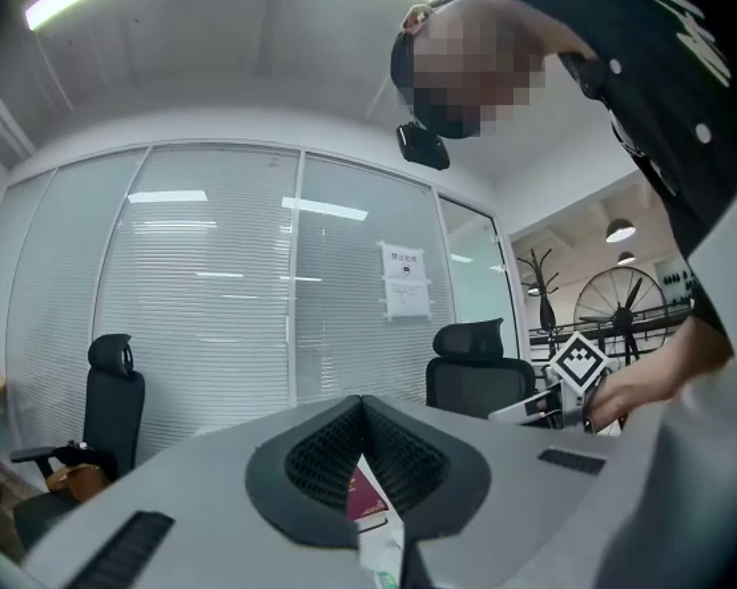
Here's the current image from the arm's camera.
- Given 20 inches, is the surface at <285, 129> nearer the camera than that? (Y/N)
- N.
- Given 18 inches, is the surface at <221, 309> nearer the camera than that? (Y/N)
- N.
- Given 20 inches, is the surface at <346, 275> nearer the camera than that? (Y/N)
- N.
- Given 11 inches, is the surface at <511, 388> nearer the camera than that? (Y/N)
- N.
- Given 20 inches, is the surface at <349, 218> nearer the camera than that? (Y/N)
- N.
